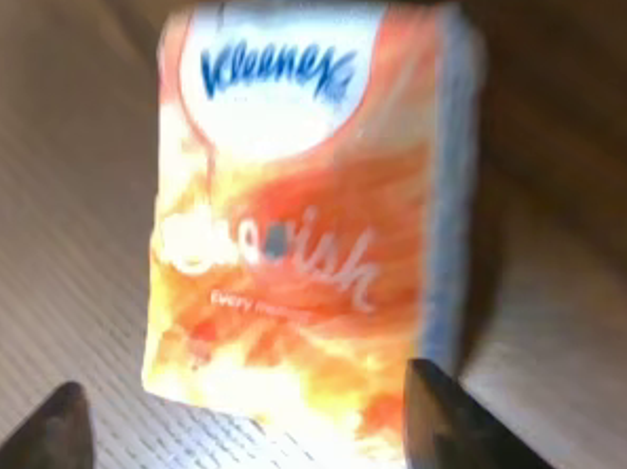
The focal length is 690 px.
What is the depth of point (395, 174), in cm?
10.9
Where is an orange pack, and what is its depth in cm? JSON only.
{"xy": [319, 83], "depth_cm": 11.3}
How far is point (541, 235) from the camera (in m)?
0.125
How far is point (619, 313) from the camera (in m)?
0.119
